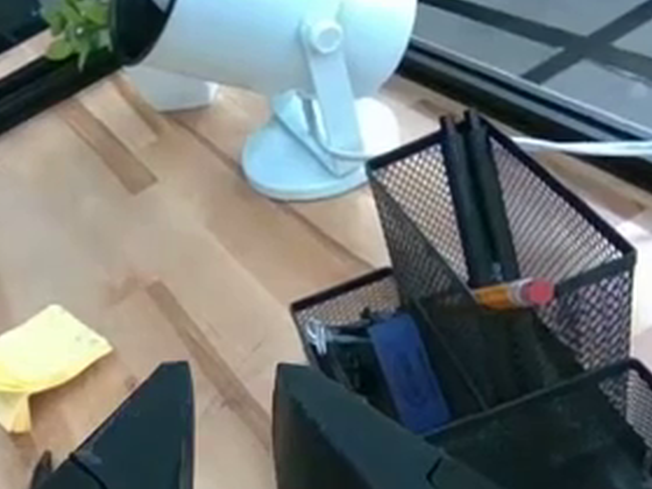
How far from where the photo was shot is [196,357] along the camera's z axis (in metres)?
0.40

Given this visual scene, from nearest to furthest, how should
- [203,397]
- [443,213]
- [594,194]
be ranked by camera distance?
[443,213] < [203,397] < [594,194]

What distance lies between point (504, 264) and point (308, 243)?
16.0cm

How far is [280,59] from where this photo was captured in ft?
1.36

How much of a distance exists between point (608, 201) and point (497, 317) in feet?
0.63

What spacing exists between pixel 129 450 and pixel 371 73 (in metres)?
0.40

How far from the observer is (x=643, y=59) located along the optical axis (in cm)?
200.6

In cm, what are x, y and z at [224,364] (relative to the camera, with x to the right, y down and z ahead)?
(-5.4, 6.3, 39.5)

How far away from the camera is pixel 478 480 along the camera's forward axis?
0.07 m

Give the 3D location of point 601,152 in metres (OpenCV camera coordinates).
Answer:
(0.135, -0.046, 0.418)

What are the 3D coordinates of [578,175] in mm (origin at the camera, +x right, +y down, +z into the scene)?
(133, -37, 445)

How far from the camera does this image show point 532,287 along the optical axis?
9.60 inches

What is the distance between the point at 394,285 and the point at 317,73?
0.415ft

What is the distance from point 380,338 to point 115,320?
177 mm

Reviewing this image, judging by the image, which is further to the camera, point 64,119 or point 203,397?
point 64,119

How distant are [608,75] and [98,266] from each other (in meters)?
1.77

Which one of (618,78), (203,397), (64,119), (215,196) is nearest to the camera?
(203,397)

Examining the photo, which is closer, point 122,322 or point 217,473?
point 217,473

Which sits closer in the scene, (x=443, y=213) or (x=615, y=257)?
(x=615, y=257)

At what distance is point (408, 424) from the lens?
322 mm

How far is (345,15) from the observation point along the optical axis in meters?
0.41

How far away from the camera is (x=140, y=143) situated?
58.3cm

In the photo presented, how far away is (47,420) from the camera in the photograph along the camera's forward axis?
38.7 cm
